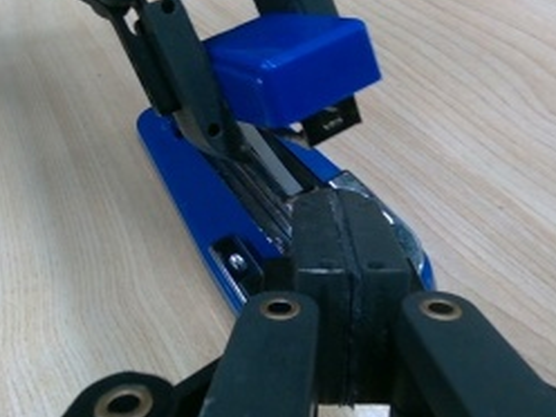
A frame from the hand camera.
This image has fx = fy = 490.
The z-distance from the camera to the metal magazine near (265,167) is one hundred thirty-six millimetres.
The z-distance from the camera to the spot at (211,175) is one hundred sixty-seven millimetres.
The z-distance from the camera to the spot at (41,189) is one hundred ninety-five millimetres.
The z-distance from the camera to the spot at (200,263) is one hundred sixty-three millimetres.
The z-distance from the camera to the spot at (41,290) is one hundred sixty-four millimetres.
